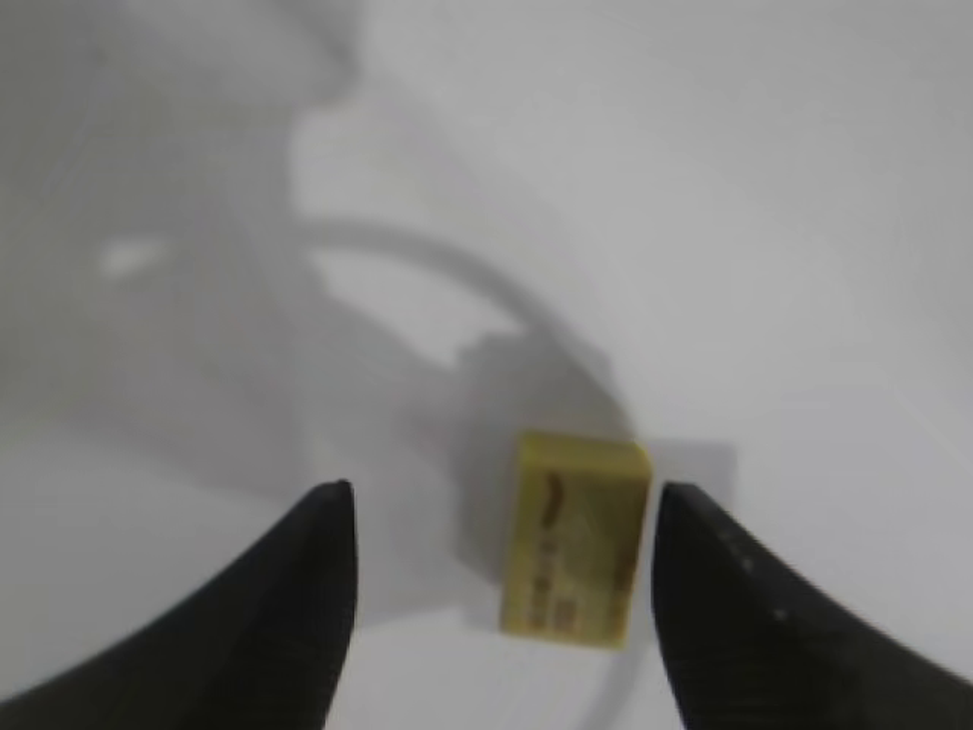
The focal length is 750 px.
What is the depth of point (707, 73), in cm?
11.2
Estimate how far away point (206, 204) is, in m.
0.12
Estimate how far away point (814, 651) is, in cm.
7.3
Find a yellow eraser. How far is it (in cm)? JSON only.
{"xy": [583, 493], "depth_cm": 11.7}
